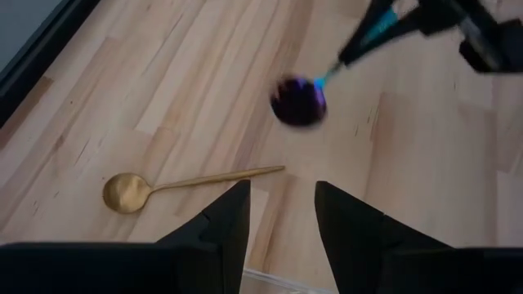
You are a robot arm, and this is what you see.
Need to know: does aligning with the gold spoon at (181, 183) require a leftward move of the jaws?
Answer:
Yes
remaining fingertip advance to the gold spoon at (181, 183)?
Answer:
Approximately 14.5 cm
